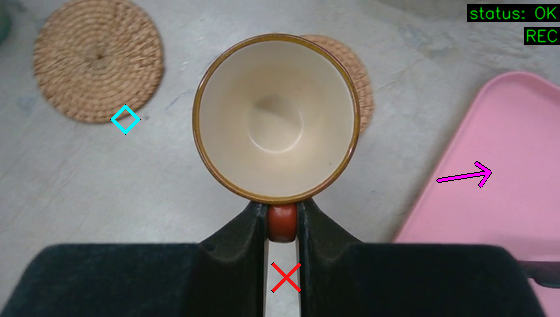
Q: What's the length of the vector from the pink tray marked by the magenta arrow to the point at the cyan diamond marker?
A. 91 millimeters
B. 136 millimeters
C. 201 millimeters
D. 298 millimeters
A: D
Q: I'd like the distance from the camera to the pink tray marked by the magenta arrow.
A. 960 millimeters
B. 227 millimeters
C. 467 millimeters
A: B
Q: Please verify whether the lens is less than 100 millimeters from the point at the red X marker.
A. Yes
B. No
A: B
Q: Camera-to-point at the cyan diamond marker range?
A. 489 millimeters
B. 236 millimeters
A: B
